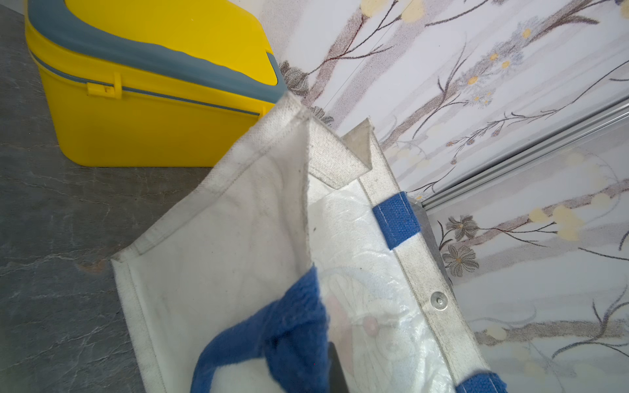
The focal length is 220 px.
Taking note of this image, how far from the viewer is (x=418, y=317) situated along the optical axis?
0.208 m

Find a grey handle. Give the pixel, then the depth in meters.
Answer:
[164, 60], 0.177 meters

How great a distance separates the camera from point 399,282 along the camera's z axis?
0.704 ft

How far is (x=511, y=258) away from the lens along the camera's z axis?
642 millimetres

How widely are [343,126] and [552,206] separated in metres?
0.604

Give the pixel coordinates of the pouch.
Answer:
(221, 255)

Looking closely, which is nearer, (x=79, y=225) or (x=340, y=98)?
(x=79, y=225)

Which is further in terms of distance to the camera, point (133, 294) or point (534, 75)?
point (534, 75)

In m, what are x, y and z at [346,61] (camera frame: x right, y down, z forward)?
(0.054, -0.241, 0.423)

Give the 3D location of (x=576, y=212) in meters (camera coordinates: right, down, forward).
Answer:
(0.659, 0.044, 0.558)

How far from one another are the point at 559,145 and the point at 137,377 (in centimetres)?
93.6

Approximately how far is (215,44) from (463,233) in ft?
2.745

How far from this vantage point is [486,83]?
480mm

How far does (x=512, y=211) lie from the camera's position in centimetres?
65.5

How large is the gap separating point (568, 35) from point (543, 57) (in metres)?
0.040

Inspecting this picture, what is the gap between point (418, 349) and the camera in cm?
20.1

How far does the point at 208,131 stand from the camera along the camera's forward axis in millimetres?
249

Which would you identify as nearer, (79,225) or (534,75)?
(79,225)

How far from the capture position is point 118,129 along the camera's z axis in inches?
7.93
